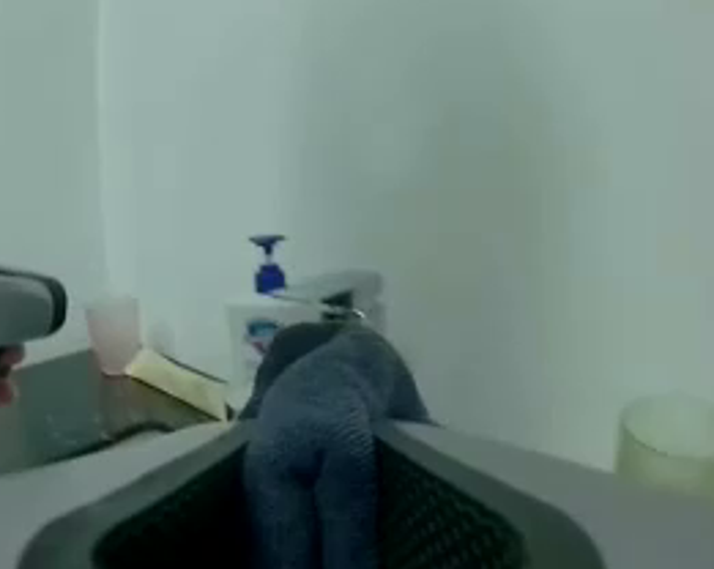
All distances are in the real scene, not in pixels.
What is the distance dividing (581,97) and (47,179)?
0.743 metres

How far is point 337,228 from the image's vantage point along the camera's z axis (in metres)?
0.417

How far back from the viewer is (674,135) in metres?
0.251

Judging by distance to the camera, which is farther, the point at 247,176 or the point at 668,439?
the point at 247,176

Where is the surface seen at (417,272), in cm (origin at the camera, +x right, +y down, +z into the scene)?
(5.6, -1.1, 38.2)

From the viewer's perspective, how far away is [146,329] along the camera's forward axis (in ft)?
2.112

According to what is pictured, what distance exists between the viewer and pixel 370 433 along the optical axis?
102 millimetres

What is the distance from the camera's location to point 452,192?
34.8 cm

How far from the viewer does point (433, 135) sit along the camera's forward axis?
1.131 ft

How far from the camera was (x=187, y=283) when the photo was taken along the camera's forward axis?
56.0 centimetres

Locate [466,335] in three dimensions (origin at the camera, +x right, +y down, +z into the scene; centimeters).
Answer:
(9.7, 4.6, 36.9)

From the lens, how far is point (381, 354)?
0.134 m

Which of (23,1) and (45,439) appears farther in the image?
(23,1)

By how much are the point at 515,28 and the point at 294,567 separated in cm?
36.5

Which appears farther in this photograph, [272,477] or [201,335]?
[201,335]

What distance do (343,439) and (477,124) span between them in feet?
0.985

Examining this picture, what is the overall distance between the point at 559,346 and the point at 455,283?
0.333 ft

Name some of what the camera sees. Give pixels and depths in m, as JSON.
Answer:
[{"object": "cloth", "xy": [332, 521], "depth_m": 0.095}]
